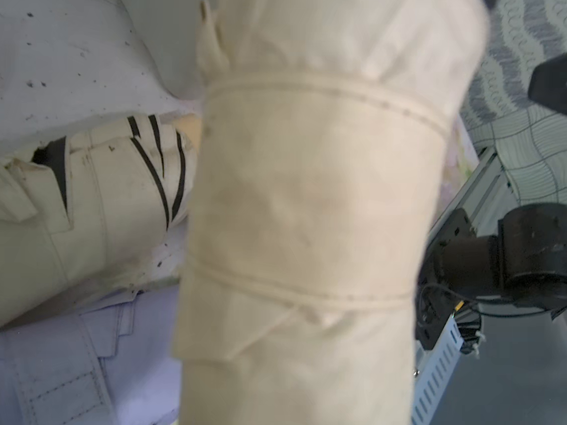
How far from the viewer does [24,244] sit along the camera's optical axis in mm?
145

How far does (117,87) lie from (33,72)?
0.045 m

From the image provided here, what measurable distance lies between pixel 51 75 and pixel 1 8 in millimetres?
41

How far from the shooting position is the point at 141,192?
0.178 m

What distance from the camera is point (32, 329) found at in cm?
15.2

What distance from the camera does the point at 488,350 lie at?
43.7 centimetres

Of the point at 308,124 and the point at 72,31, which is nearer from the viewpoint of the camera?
the point at 308,124

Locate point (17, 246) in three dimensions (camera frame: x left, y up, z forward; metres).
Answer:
(0.115, -0.014, 0.144)

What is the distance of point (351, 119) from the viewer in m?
0.050

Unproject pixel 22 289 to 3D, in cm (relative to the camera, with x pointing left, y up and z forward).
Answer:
(11.7, -3.2, 14.9)

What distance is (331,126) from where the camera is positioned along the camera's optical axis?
1.96 inches

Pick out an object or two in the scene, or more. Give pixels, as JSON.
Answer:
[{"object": "cream umbrella", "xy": [303, 238]}]

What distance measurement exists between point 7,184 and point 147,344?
0.305ft

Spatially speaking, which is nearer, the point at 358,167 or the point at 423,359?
the point at 358,167

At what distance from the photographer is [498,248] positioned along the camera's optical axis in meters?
0.318

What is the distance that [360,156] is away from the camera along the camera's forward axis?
0.051m

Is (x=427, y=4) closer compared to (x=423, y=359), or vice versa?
(x=427, y=4)

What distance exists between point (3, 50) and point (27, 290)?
13.4cm
